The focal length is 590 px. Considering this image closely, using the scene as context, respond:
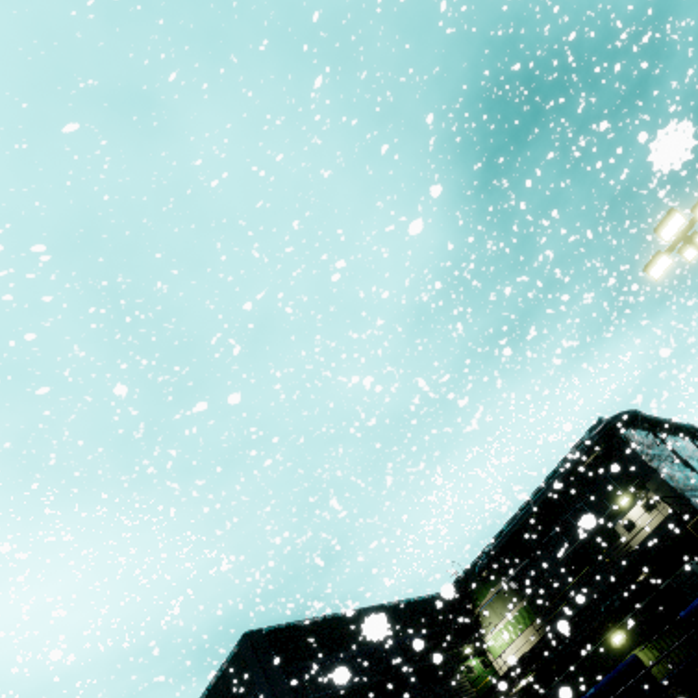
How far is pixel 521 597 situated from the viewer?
34616mm

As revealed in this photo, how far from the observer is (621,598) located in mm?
27688

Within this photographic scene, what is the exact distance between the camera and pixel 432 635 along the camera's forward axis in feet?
113

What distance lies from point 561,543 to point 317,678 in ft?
53.3

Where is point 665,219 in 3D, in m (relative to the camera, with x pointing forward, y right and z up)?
(14.87, 8.02, 3.14)

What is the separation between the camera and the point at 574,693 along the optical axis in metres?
23.3

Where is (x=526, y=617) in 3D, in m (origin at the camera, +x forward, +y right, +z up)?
(33.92, 11.13, -16.86)

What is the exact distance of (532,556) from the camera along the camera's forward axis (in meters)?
34.6

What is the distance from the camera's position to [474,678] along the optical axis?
3281 cm

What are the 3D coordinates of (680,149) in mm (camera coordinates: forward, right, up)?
(1434, 798, 464)

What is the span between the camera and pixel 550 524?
3405cm

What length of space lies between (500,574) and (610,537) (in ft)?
26.0

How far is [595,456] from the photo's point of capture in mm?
31783

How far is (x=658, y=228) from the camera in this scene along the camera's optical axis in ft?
49.1
